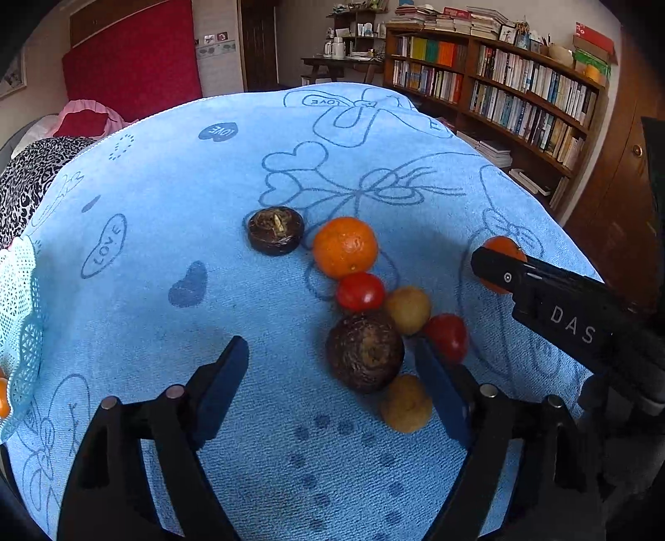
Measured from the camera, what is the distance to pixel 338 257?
14.3 centimetres

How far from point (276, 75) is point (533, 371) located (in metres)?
5.788

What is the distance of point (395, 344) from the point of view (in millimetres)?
117

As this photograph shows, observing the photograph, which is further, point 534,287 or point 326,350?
point 326,350

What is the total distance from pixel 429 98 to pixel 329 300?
1.881m

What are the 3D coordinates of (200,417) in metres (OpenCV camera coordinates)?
(-0.039, 0.044, 0.061)

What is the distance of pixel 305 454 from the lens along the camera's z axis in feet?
0.323

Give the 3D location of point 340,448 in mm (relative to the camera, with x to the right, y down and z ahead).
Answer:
(5, 83, 100)

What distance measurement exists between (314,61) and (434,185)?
2834mm

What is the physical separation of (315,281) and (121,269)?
0.165 meters

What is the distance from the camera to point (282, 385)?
0.395 feet

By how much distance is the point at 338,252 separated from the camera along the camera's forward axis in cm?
14.3

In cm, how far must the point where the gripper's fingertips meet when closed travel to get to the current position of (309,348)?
1.3

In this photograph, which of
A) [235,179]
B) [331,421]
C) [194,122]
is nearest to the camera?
[331,421]

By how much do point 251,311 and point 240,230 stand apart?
7.2 centimetres

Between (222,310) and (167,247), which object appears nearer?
(222,310)

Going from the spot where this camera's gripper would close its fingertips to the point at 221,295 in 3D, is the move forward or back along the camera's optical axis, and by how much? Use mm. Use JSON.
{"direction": "forward", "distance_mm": 23}

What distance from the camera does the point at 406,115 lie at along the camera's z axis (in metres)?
0.342

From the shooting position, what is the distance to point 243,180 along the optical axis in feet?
0.752

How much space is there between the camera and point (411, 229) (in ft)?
0.634

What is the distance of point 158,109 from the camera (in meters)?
2.088

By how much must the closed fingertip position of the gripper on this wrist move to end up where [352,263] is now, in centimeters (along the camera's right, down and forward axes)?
(1.3, -4.0, 1.4)

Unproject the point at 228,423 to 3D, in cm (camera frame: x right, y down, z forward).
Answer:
(-5.1, 7.6, 10.5)

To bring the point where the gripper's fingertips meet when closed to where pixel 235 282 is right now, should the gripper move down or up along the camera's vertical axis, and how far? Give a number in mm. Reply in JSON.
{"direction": "up", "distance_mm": 28}

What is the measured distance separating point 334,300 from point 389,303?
35 mm

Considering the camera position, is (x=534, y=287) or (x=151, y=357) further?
(x=151, y=357)

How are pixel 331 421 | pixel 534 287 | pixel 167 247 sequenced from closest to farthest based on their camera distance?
pixel 534 287
pixel 331 421
pixel 167 247
